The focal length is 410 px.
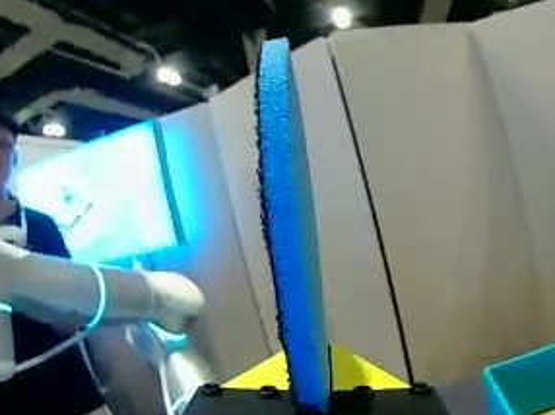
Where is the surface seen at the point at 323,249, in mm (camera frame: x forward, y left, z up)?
(1718, -192, -177)

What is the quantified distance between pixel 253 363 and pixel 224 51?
4.483 metres

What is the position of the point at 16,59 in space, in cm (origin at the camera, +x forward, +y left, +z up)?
(405.4, 326.7, 176.9)

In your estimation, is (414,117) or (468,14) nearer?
(414,117)

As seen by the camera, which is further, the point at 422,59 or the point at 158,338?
the point at 422,59

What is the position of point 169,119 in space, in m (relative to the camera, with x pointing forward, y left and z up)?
(2.104, 0.582, 0.466)

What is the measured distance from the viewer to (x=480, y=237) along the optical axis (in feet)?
5.295

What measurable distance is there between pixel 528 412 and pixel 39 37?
5.293 metres

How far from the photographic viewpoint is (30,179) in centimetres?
202.5

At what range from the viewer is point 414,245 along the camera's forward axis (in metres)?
1.592

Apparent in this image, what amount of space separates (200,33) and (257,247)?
4056 mm

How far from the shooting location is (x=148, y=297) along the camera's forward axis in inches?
25.42

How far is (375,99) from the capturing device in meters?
1.583

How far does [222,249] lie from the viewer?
2131mm

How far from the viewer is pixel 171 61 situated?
539.9 cm

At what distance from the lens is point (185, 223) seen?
2.116 m

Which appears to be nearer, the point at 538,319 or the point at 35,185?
the point at 538,319

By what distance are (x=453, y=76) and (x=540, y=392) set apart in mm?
1433

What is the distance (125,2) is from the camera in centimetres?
419.1

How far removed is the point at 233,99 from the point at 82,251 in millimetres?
1128

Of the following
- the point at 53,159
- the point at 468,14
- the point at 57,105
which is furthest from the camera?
the point at 57,105

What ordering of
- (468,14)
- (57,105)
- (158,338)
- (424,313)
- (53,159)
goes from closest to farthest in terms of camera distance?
1. (158,338)
2. (424,313)
3. (53,159)
4. (468,14)
5. (57,105)

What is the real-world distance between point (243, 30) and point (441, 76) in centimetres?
420.5
